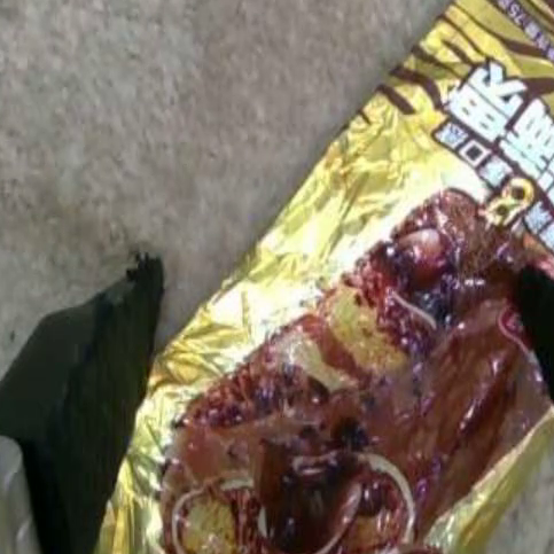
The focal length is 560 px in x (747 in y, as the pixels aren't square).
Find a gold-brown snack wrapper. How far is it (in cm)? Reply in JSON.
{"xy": [515, 145], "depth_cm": 16.0}
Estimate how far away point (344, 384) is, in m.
0.14
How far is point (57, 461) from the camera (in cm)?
8.4
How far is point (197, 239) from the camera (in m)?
0.14
